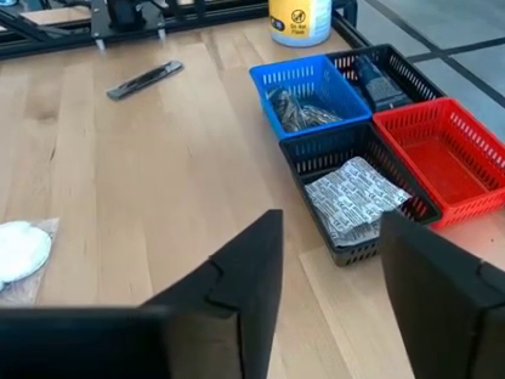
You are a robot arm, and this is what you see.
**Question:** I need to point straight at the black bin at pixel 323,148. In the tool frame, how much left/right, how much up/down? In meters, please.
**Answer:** right by 0.018 meters, down by 0.091 meters

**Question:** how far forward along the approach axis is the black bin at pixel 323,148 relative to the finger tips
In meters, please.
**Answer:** 0.341 meters

